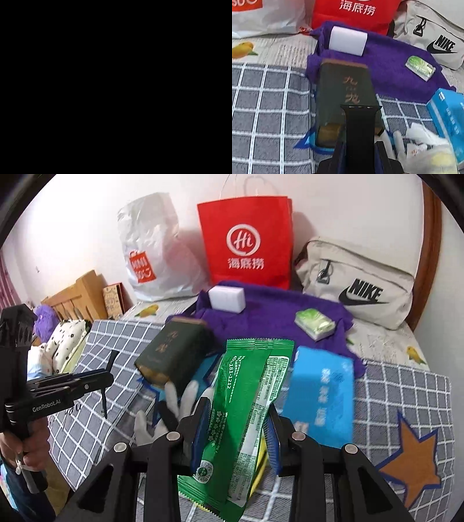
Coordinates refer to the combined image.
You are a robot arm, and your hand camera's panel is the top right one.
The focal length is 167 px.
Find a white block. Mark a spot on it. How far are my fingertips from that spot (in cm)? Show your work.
Where the fingertips would meet: at (358, 147), depth ≈ 13.1 cm
White block: at (346, 41), depth ≈ 35.6 cm
Ahead = object depth - fingertip depth = 35.6 - 13.1 = 22.5 cm
Right of the fingertips ≈ -2.7 cm
Down from the fingertips ≈ -17.4 cm
Total distance = √(ahead² + right² + down²) = √(22.5² + (-2.7)² + (-17.4)²) = 28.6 cm
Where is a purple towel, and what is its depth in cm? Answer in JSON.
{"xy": [389, 59], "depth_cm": 42.6}
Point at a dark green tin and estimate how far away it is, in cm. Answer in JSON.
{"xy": [345, 92], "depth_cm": 21.3}
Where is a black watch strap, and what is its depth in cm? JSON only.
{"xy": [360, 122], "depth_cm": 12.5}
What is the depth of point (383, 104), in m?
0.305
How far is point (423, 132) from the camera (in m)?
0.278
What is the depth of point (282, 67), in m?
0.269
